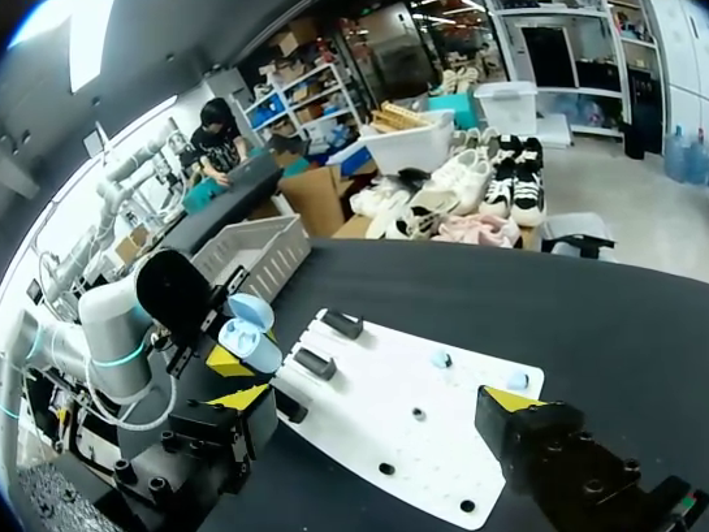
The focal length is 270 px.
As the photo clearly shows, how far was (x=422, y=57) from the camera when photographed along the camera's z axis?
341.3 centimetres

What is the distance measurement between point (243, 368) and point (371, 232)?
31.85 inches

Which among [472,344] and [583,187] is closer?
[472,344]

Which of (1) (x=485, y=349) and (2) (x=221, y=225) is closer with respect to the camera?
(1) (x=485, y=349)

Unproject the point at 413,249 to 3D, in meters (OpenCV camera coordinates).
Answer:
(0.090, -0.027, 0.418)

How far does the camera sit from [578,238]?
37.12 inches

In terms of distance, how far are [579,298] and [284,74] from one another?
164.76 inches

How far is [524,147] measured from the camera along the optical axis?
876 millimetres

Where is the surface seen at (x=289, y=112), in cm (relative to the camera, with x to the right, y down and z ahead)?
(-98.0, -225.4, 349.8)

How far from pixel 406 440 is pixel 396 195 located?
881 millimetres

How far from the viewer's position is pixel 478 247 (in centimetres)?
36.0

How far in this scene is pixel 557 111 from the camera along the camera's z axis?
188.0 cm

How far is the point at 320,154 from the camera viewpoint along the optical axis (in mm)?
3381

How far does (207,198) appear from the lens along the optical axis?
1.807 m

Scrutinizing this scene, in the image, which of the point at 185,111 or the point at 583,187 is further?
the point at 185,111

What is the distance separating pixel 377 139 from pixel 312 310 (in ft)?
3.184

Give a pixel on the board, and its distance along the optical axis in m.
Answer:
(398, 410), 0.234 m

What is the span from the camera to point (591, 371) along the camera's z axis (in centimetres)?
17.2

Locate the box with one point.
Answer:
(256, 251)
